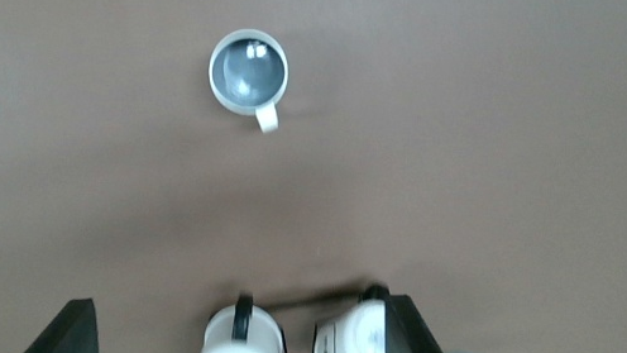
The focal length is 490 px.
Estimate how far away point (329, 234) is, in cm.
63.2
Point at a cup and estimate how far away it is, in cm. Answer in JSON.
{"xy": [249, 61], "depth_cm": 58.3}
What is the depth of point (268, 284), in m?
0.65
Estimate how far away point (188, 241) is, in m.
0.64
